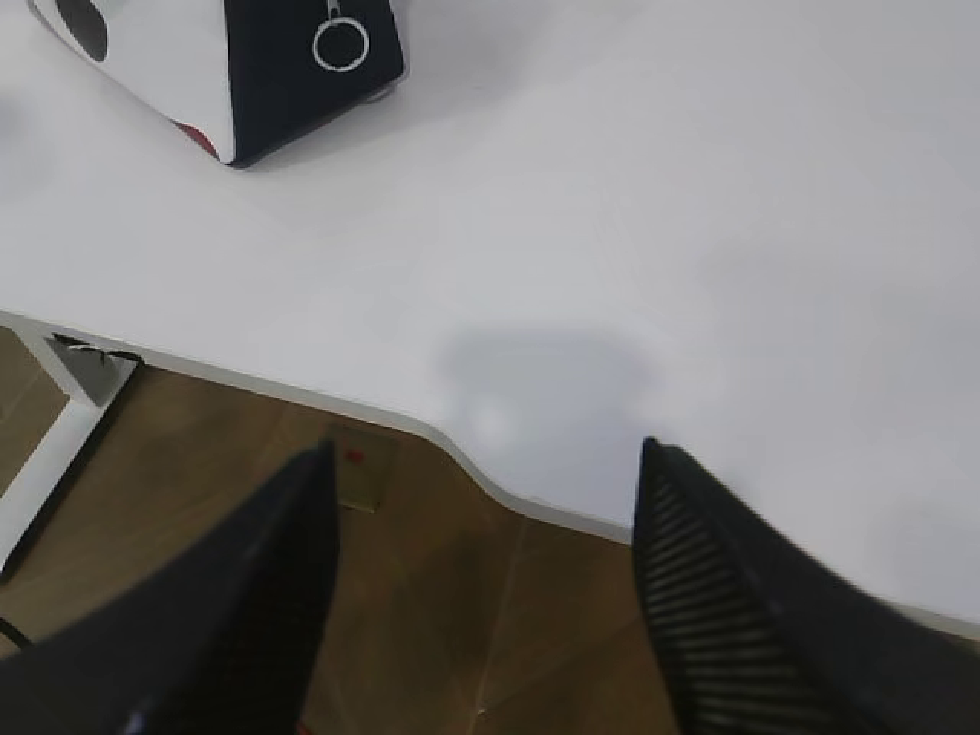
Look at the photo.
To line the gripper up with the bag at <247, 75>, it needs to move 119 mm left.
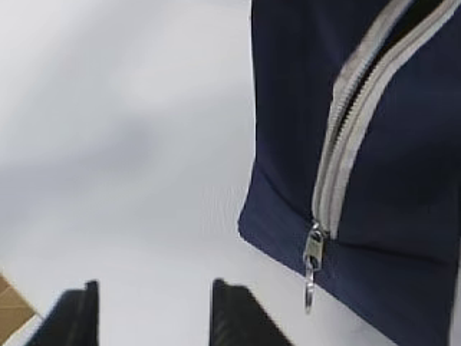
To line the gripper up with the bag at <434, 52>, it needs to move 98 mm right.
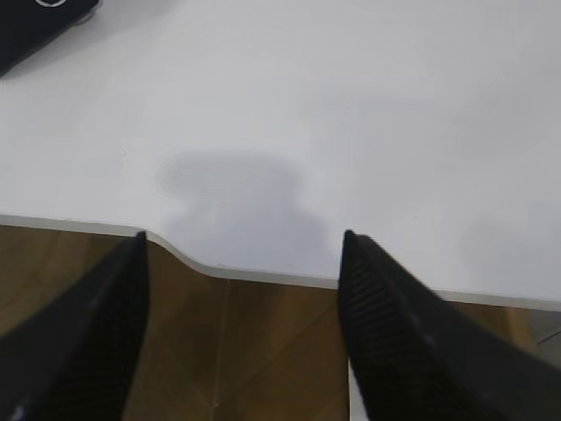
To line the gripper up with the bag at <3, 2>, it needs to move 180 mm left.
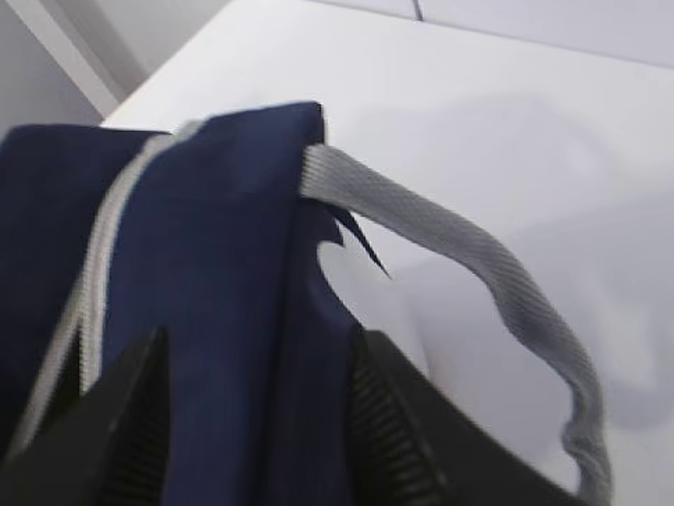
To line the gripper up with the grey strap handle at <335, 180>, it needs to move 25 mm right.
